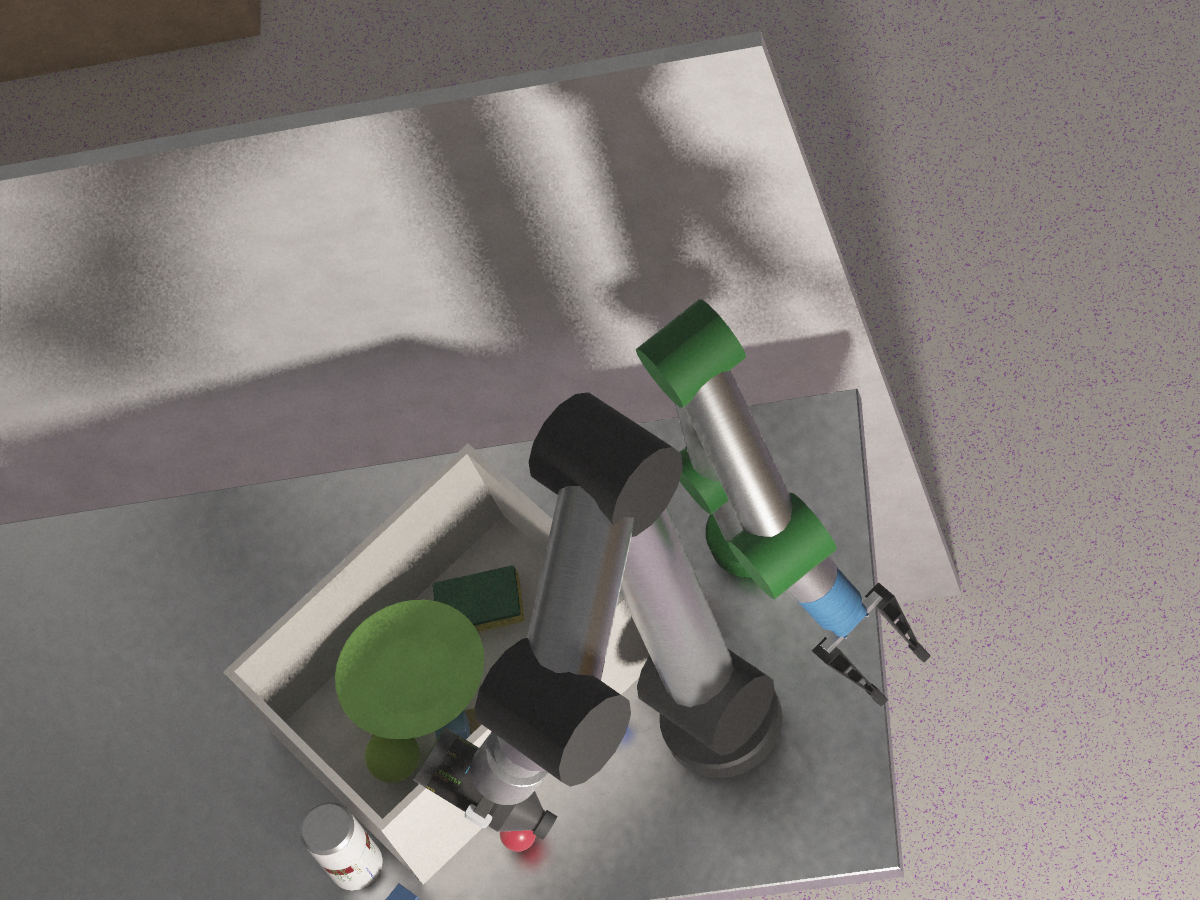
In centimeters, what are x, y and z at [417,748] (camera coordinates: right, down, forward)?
(-21.7, 35.6, 439.1)

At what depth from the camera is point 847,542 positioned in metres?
4.427

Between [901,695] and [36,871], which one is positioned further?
[901,695]

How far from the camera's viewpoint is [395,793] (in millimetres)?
4413

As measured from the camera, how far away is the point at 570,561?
375.4cm

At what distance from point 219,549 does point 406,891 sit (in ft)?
1.853

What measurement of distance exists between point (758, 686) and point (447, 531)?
18.91 inches

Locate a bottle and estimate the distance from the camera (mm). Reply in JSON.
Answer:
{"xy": [462, 791], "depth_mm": 3956}

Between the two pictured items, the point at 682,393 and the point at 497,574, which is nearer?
the point at 682,393

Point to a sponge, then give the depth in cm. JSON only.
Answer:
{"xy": [484, 597], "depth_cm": 448.1}

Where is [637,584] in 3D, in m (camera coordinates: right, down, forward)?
(0.040, 0.144, 3.957)

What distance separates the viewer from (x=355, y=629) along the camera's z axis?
4.428m

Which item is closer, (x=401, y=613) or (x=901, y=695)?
(x=401, y=613)

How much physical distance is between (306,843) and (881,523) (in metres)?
1.135

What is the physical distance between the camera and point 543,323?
456.6cm

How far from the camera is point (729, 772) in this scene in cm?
430.5

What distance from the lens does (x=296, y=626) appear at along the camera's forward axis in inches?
172.64

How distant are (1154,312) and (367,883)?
1675 millimetres

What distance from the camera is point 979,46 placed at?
570.3 centimetres
